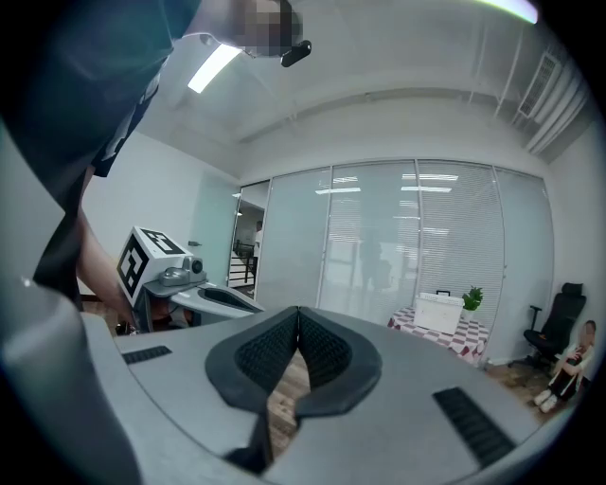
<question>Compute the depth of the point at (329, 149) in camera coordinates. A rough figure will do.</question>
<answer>6 ft</answer>
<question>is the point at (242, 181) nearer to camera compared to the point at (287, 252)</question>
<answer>No</answer>
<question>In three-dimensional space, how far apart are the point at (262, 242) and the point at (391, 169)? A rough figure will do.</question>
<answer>7 ft</answer>
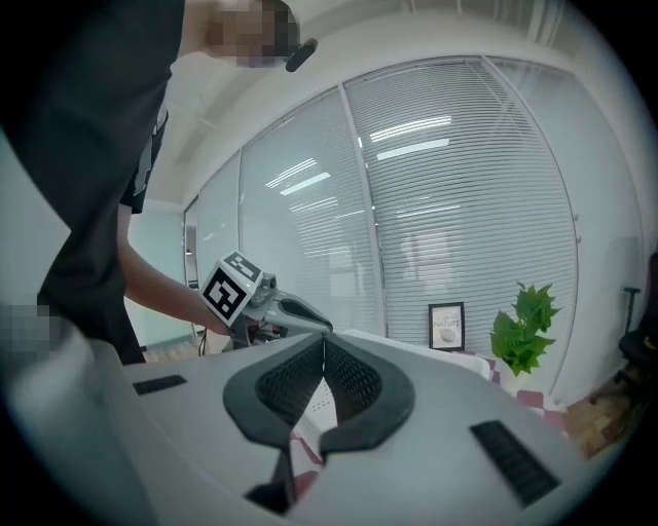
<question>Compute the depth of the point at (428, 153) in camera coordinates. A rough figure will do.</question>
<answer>2 ft</answer>
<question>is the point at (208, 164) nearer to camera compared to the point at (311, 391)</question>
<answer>No</answer>
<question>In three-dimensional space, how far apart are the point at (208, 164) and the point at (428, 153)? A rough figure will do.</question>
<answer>8 ft</answer>
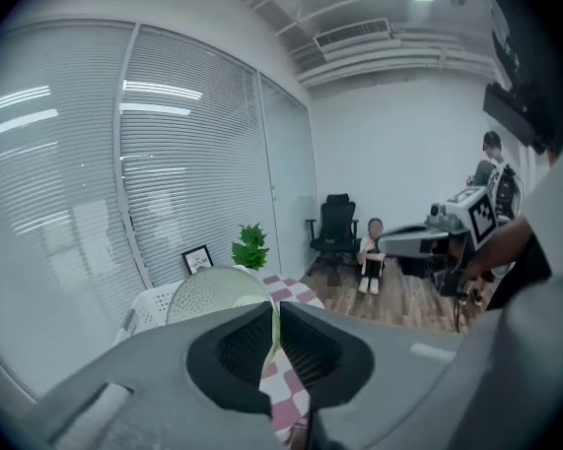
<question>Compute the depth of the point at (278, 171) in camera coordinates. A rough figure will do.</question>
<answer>5 ft</answer>
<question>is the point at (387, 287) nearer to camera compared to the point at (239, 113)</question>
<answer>No</answer>
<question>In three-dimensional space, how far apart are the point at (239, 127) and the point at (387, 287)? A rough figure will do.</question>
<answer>7 ft</answer>
